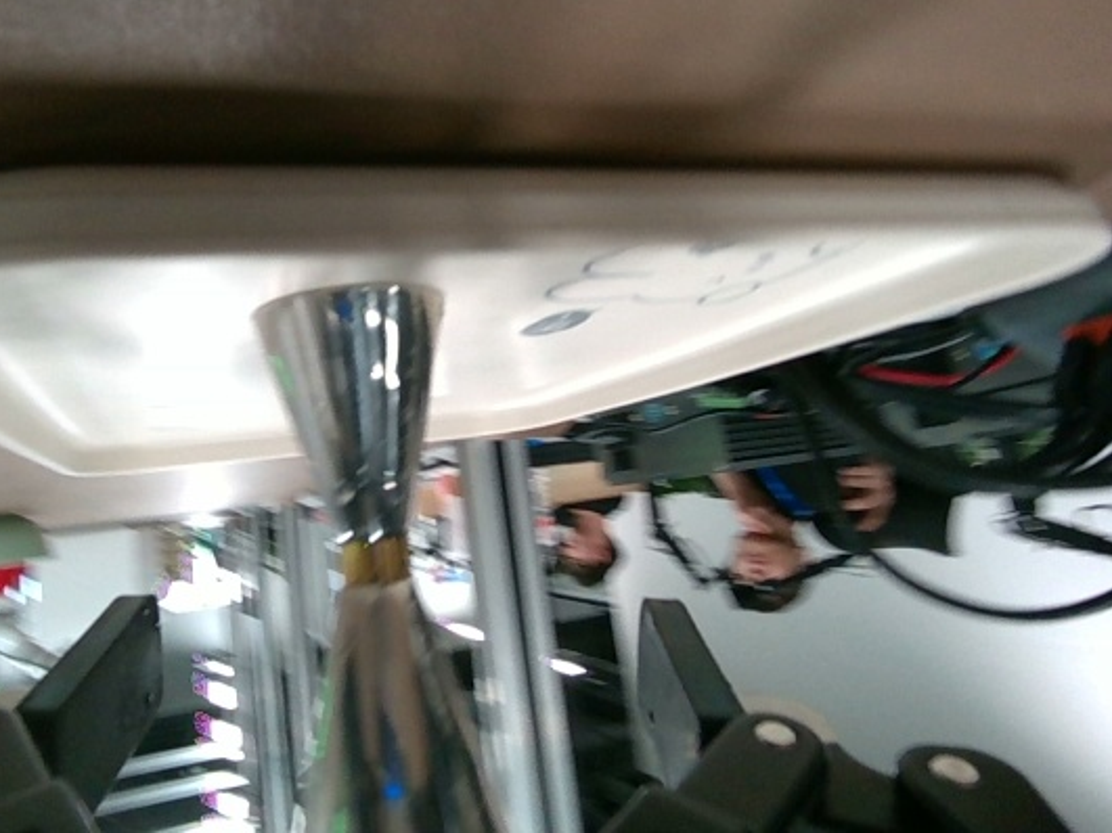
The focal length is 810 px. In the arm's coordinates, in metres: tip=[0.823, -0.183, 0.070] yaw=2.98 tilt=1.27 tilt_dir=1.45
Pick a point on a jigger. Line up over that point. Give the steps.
Jigger: at (348, 346)
Where the gripper would land: (355, 313)
Offset right in the picture ~ 0.001 m
Offset up in the picture ~ 0.036 m (measured in the arm's xy plane; from this camera angle, the point appears below the landing spot)
Picture right, in the arm's axes = (cos(yaw), sin(yaw)) = (cos(2.98), sin(2.98)) = (-0.987, 0.161)
Picture up, in the arm's axes = (-sin(yaw), cos(yaw)) = (-0.161, -0.987)
Move = offset right * picture right + offset up * picture up = 0.001 * (-0.987, 0.161) + 0.036 * (-0.161, -0.987) = (-0.007, -0.035) m
Target = tip + move = (0.823, -0.183) + (-0.007, -0.035) = (0.816, -0.218) m
Length of the move = sqrt((-0.007)**2 + (-0.035)**2) = 0.036 m
Lined up already (within 0.02 m)? 0.036 >= 0.02, so no
